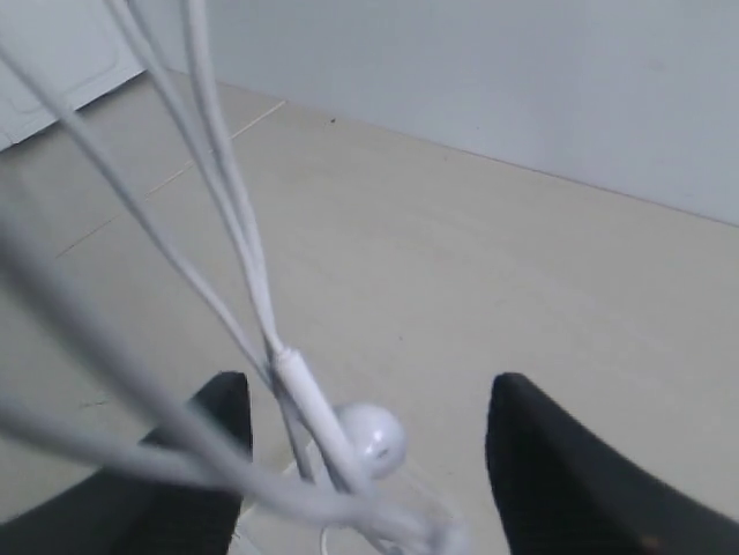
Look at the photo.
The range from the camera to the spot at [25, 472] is 459 mm.
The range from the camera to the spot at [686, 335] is 393 mm.
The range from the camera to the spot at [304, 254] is 560 mm.
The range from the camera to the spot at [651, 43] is 401 mm.
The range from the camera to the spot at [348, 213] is 591 mm.
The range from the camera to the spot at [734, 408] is 349 mm.
